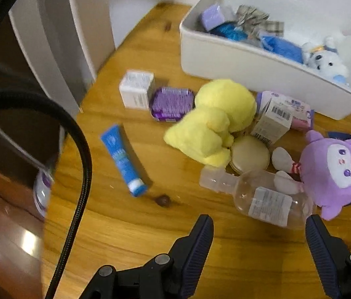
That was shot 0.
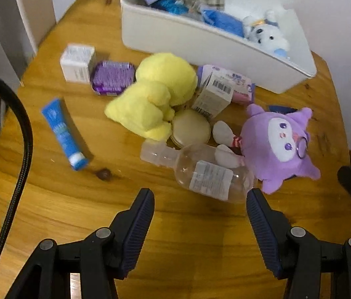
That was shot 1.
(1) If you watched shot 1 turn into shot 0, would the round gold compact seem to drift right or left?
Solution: right
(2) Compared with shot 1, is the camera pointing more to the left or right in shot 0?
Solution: left
